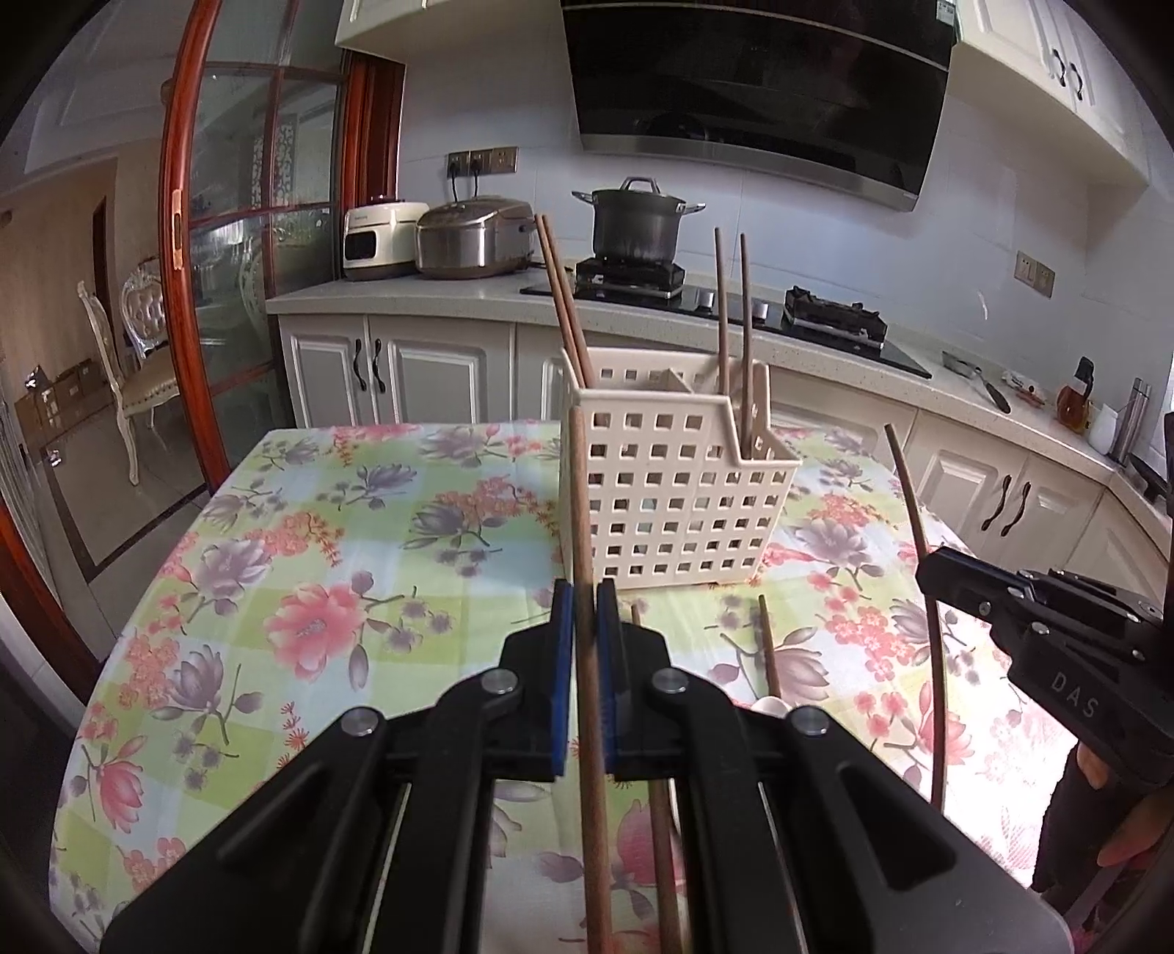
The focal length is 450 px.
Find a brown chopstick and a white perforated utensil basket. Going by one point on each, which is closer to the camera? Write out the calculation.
Brown chopstick: at (596, 872), depth ≈ 7.9 cm
White perforated utensil basket: at (679, 505), depth ≈ 27.1 cm
Compare the depths: 7.9 < 27.1
Closer: brown chopstick
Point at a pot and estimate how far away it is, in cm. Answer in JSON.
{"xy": [637, 223], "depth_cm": 82.2}
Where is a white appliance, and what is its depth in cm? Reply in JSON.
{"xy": [376, 233], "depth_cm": 99.6}
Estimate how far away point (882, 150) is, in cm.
67.9
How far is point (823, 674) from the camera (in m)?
0.250
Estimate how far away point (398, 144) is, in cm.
117.3
